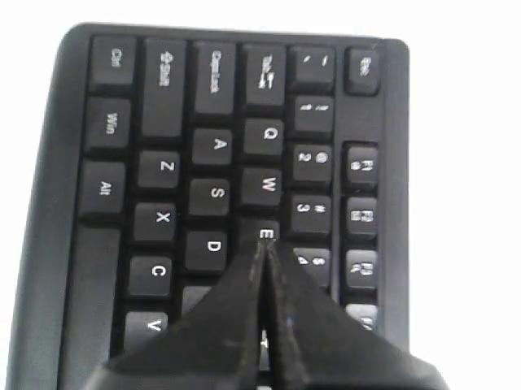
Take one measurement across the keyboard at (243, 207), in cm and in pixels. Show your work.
Real size ≈ 14.0 cm
Endpoints: (31, 207), (406, 207)
Size in pixels = 406 - 31 = 375 px
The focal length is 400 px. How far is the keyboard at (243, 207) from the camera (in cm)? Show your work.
Depth = focal length × real size / size in pixels = 400 × 14.0 / 375 = 14.9 cm
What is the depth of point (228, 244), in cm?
14.7
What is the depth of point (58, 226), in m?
0.147
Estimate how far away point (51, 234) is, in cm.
14.6
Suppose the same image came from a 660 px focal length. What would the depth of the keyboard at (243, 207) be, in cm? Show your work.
Depth = focal length × real size / size in pixels = 660 × 14.0 / 375 = 24.6 cm
